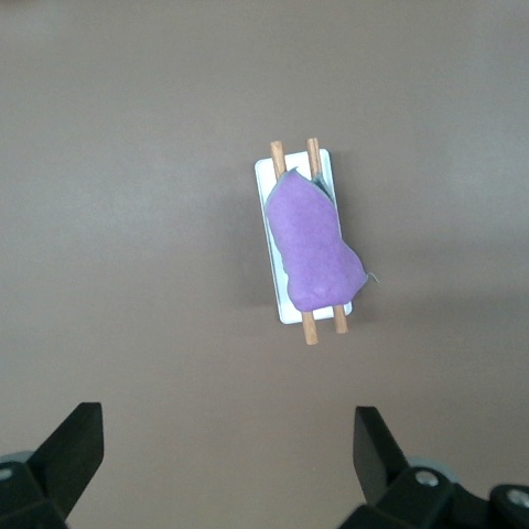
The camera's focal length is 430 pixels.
How far back from the lens is the towel at pixel <312, 251>? (Unit: inches) Reply in plain English.
About 19.6 inches.
For the fingers to point straight at the towel at pixel <312, 251>, how much horizontal and vertical travel is needed? (Unit: inches) Reply in plain English.
The offset is 2.9 inches right and 2.1 inches up.
